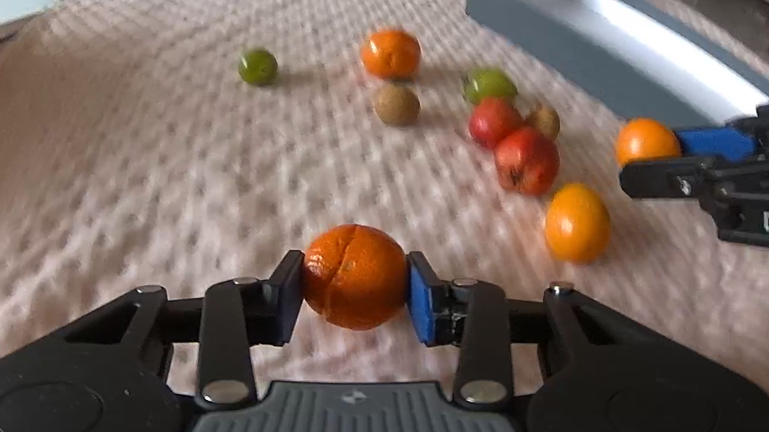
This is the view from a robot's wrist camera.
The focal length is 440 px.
[request] Do you know how wide the small green fruit located at 257,66 is?
Options: 4.5 cm | 2.7 cm
[reply] 2.7 cm
[request] How wide is the brown fruit located at 397,105 where the fingers would close on it?
Options: 1.6 cm | 2.8 cm
[reply] 2.8 cm
[request] distance from the orange located at 355,282 to the small green fruit located at 257,66?
Options: 19.6 cm | 28.5 cm | 13.6 cm
[reply] 19.6 cm
